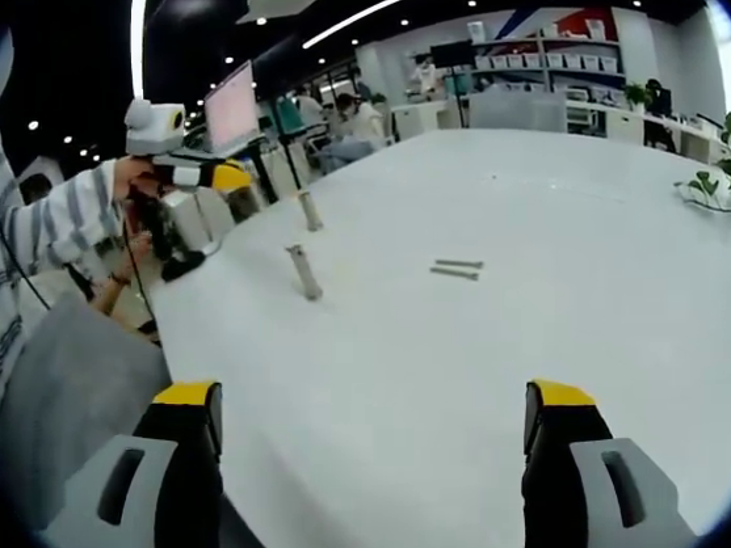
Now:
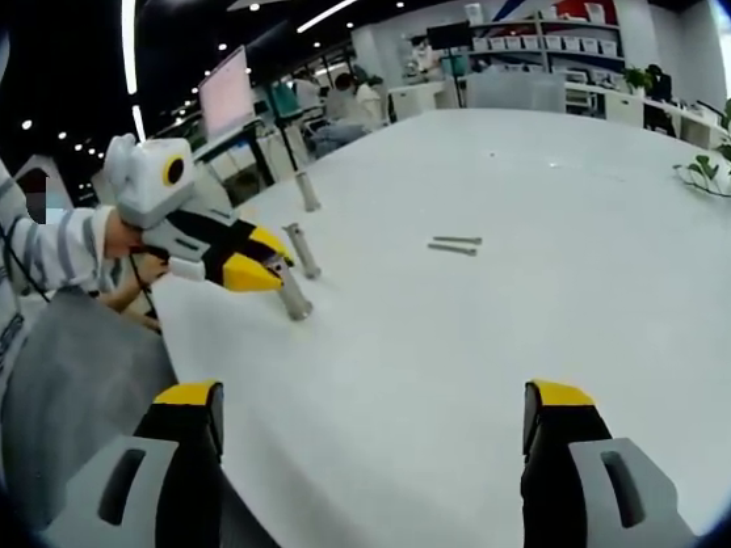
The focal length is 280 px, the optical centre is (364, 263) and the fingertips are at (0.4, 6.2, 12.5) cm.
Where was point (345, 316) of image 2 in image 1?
[346, 336]
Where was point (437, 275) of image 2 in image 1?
[438, 297]
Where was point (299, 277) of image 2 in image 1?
[300, 298]
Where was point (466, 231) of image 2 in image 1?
[468, 255]
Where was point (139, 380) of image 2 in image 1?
[138, 389]
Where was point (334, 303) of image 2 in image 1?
[335, 322]
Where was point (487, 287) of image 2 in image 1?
[488, 310]
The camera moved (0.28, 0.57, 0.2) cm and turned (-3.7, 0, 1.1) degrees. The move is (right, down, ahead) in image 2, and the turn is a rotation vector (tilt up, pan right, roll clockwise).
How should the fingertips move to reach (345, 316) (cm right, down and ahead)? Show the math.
In image 1: (346, 336)
Lens distortion: small
Without the rotation = (346, 336) rotated by (3.7, 0, -1.1) degrees = (347, 317)
Shift in x = 347 − 345 = 2 px, too small to triangulate
Depth ≈ 24.3 cm
Right of the camera = (x − centre x) × depth / focal length = (345 − 364) × 24.3 / 280 = -1.6 cm
Down from the camera = (y − centre y) × depth / focal length = (316 − 263) × 24.3 / 280 = 4.6 cm
From the fingertips = (right, down, depth) − fingertips = (-1.6, 4.6, 24.3) − (0.4, 6.2, 12.5) = (-2.0, -1.6, 11.8) cm
Between the fingers? no
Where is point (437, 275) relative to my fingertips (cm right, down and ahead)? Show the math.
In image 1: (438, 297)
Lens distortion: small
Without the rotation = (438, 297) rotated by (3.7, 0, -1.1) degrees = (438, 277)
Shift in y = 277 − 275 = 2 px, too small to triangulate
Depth ≈ 25.2 cm
Right of the camera = (x − centre x) × depth / focal length = (437 − 364) × 25.2 / 280 = 6.6 cm
Down from the camera = (y − centre y) × depth / focal length = (275 − 263) × 25.2 / 280 = 1.1 cm
From the fingertips = (right, down, depth) − fingertips = (6.6, 1.1, 25.2) − (0.4, 6.2, 12.5) = (6.2, -5.1, 12.7) cm
Between the fingers? no
